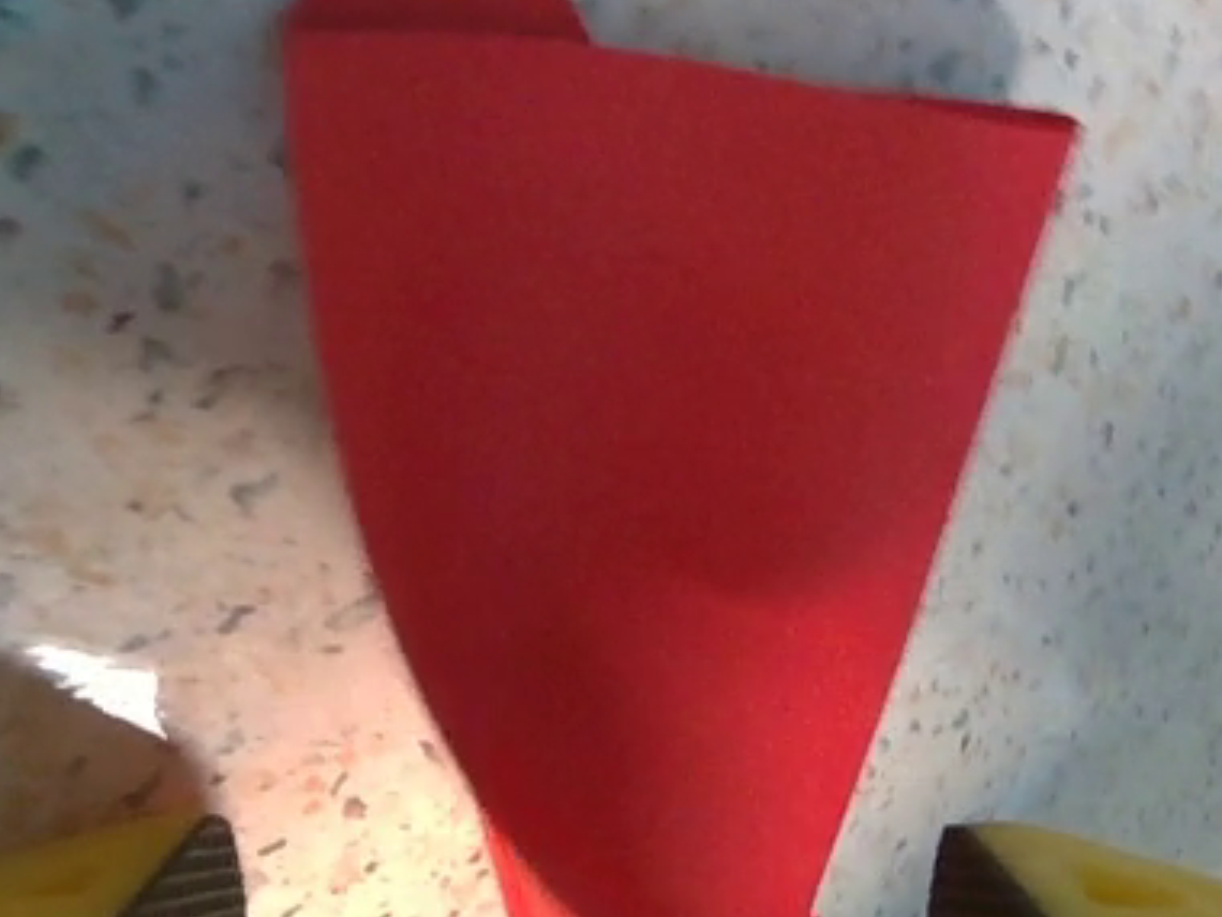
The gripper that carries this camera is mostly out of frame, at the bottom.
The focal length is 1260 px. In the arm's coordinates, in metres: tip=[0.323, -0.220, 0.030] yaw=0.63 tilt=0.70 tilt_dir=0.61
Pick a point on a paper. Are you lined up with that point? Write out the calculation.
Paper: pixel (664, 516)
Going straight down, the gripper lands at: (447, 750)
Gap right in the image ≈ 0.019 m
Gap up in the image ≈ 0.018 m
Image right, in the arm's axes = (cos(yaw), sin(yaw)) = (cos(0.63), sin(0.63)) = (0.808, 0.589)
Image up, in the arm's axes = (-sin(yaw), cos(yaw)) = (-0.589, 0.808)
Move = gap right × image right + gap up × image up = 0.019 × (0.808, 0.589) + 0.018 × (-0.589, 0.808) = (0.005, 0.026) m
New position = tip + move = (0.323, -0.220) + (0.005, 0.026) = (0.328, -0.194) m
Distance to move = √(0.005² + 0.026²) = 0.026 m
Lined up (within 0.02 m)? 0.026 ≥ 0.02, so no
